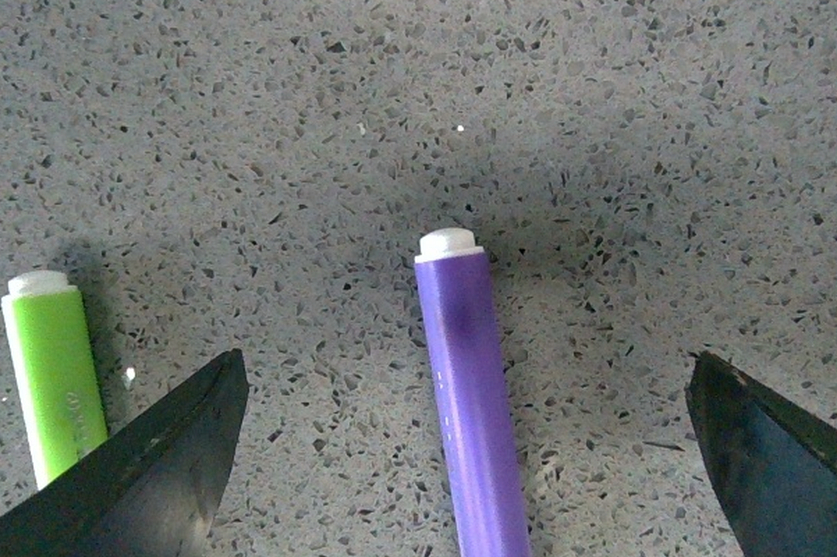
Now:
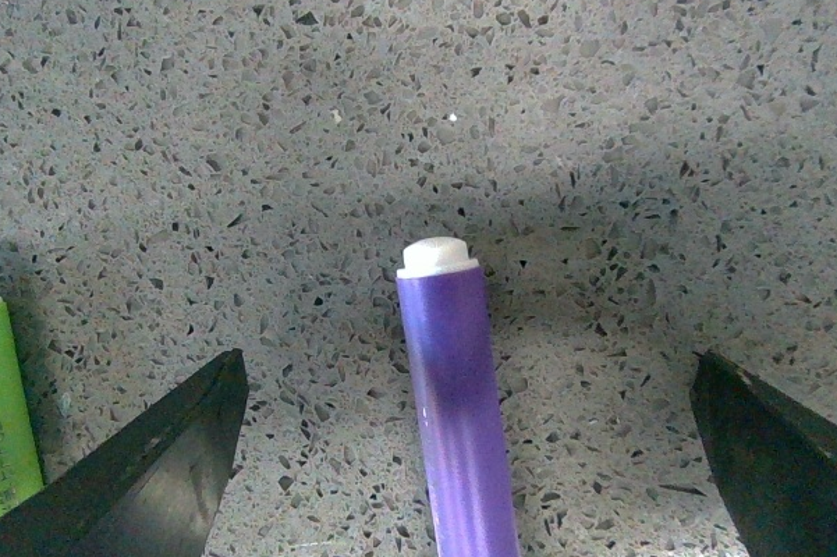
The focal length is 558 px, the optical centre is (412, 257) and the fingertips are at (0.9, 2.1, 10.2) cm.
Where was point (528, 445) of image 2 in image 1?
[529, 409]
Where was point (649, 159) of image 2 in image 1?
[628, 161]
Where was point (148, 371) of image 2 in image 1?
[200, 349]
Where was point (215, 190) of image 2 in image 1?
[258, 192]
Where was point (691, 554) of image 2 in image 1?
[673, 503]
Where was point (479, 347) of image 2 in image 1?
[485, 322]
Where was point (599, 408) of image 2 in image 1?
[590, 375]
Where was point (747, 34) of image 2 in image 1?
[708, 54]
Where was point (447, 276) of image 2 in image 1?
[457, 262]
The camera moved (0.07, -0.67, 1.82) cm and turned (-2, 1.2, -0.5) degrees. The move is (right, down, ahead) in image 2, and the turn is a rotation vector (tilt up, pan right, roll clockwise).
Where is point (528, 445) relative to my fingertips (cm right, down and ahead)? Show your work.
In image 1: (529, 409)
Lens distortion: small
Corrected for the turn = (529, 409) rotated by (2, -1.2, 0.5) degrees = (515, 389)
Shift in y = 389 − 445 = -56 px
Pixels from centre = 389 − 257 = 132 px
Depth = (focal length × move down − pixels from centre × move ahead) / shift = (558 × (-0.67) − 132 × 1.82) / (-56) = (-373.86 − 240.24) / (-56) = -614.1 / (-56) = 11.0 cm
Right of the camera = (x − centre x) × depth / focal length = (528 − 412) × 11.0 / 558 = 2.3 cm
Down from the camera = (y − centre y) × depth / focal length = (445 − 257) × 11.0 / 558 = 3.7 cm
From the fingertips = (right, down, depth) − fingertips = (2.3, 3.7, 11.0) − (0.9, 2.1, 10.2) = (1.4, 1.6, 0.8) cm
Between the fingers? maybe
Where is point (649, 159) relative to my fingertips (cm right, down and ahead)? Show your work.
In image 1: (628, 161)
Lens distortion: small
Corrected for the turn = (628, 161) rotated by (2, -1.2, 0.5) degrees = (617, 143)
Shift in x = 617 − 649 = -32 px
Pixels from centre = 617 − 412 = 205 px
Depth = (focal length × move right − pixels from centre × move ahead) / shift = (558 × 0.07 − 205 × 1.82) / (-32) = (39.06 − 373.1) / (-32) = -334.04 / (-32) = 10.4 cm
Right of the camera = (x − centre x) × depth / focal length = (649 − 412) × 10.4 / 558 = 4.4 cm
Down from the camera = (y − centre y) × depth / focal length = (159 − 257) × 10.4 / 558 = -1.8 cm
From the fingertips = (right, down, depth) − fingertips = (4.4, -1.8, 10.4) − (0.9, 2.1, 10.2) = (3.5, -3.9, 0.2) cm
Between the fingers? no
